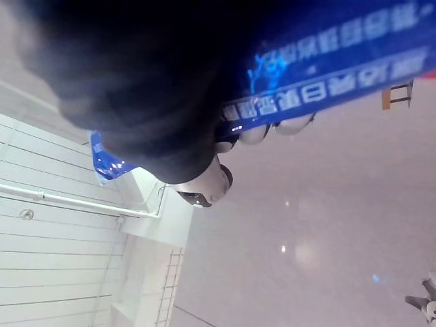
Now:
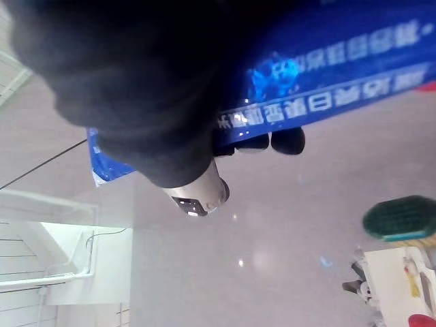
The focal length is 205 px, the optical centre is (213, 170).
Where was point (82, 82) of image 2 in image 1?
on the gripper
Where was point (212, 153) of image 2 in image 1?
on the gripper
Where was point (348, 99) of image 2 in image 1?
moved
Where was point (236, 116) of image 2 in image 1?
moved
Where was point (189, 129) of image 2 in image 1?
on the gripper
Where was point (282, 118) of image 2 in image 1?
moved
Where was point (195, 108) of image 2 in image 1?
on the gripper
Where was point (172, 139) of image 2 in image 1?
on the gripper
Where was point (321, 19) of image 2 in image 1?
on the gripper
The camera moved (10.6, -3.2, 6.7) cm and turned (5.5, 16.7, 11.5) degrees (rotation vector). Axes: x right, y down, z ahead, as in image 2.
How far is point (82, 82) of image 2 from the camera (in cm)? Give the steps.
In image 1: it moves with the camera, so can't triangulate
Estimated depth ~ 4.9 cm
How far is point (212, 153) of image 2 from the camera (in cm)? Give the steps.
In image 1: it moves with the camera, so can't triangulate
Estimated depth ~ 8.7 cm
